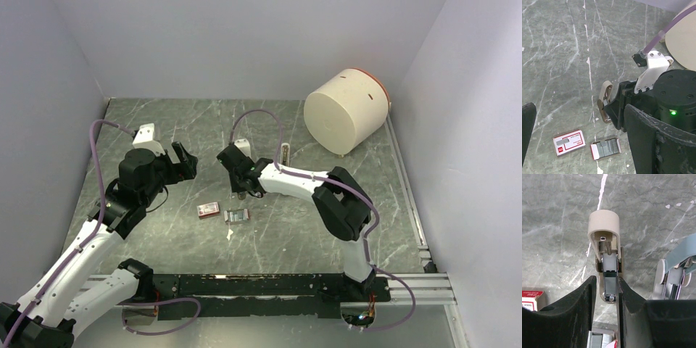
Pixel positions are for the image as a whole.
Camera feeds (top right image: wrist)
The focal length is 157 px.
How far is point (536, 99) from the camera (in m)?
0.367
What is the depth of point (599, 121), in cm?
40.5
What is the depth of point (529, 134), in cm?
13.3
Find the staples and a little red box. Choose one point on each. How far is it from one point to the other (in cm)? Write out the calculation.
Staples: at (607, 148), depth ≈ 38.5 cm
Little red box: at (569, 142), depth ≈ 34.9 cm
Offset across the image ≈ 9.3 cm
Depth offset = 38.5 − 34.9 = 3.6 cm
Distance = √(offset across the image² + depth offset²) = √(9.3² + 3.6²) = 10.0 cm
